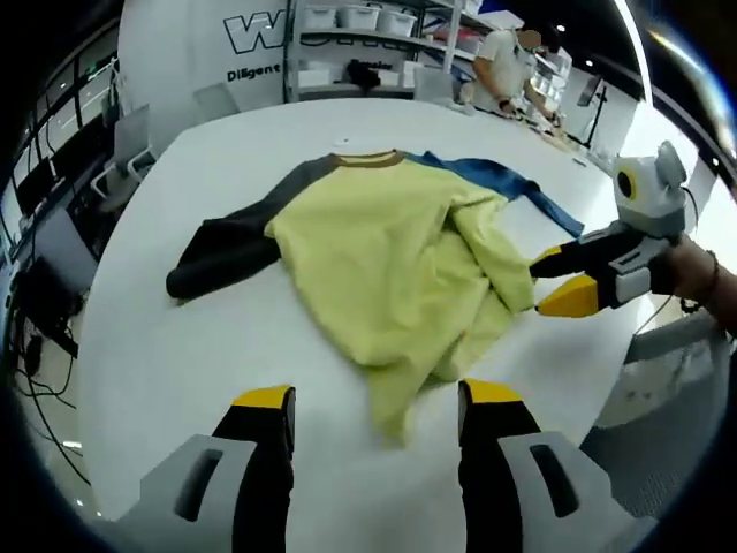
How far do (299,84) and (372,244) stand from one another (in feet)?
6.47

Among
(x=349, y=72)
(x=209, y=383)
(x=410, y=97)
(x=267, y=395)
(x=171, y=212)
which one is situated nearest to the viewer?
(x=267, y=395)

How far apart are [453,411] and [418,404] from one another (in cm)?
2.6

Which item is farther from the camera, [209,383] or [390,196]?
[390,196]

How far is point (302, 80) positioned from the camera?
139.6cm

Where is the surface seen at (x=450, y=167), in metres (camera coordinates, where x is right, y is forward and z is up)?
(0.135, 0.387, 0.192)

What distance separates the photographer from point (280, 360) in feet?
0.53

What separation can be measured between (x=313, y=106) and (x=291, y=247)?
2.523ft

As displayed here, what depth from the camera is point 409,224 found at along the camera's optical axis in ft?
0.79

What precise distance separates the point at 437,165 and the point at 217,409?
1.428 feet

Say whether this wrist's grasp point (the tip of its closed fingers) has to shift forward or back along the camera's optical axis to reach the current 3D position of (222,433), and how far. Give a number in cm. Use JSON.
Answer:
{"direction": "back", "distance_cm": 6.7}

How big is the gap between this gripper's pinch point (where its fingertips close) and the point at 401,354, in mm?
38

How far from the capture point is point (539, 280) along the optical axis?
0.24 m

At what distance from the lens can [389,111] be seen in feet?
2.29

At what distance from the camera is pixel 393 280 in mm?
212

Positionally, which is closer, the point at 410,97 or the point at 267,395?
the point at 267,395

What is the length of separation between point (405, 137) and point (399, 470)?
0.58 meters

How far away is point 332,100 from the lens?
31.03 inches

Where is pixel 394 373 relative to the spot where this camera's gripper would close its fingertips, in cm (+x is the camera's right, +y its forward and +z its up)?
(1.6, 2.8, -1.4)

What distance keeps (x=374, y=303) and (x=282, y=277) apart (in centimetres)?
8.7

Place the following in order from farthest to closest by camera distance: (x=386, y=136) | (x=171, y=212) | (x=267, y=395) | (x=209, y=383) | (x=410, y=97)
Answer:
(x=410, y=97) > (x=386, y=136) > (x=171, y=212) > (x=209, y=383) > (x=267, y=395)

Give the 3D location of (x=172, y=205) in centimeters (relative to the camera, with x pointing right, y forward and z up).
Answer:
(-31.8, 27.4, 11.1)

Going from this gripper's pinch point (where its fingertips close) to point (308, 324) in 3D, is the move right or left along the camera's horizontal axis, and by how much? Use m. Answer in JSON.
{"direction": "left", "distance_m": 0.049}

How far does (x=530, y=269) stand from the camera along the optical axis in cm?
20.1

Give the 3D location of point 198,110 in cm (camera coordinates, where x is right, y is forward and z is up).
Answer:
(-120.4, 104.4, 113.7)

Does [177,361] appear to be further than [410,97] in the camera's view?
No

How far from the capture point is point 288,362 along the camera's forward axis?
0.16 m
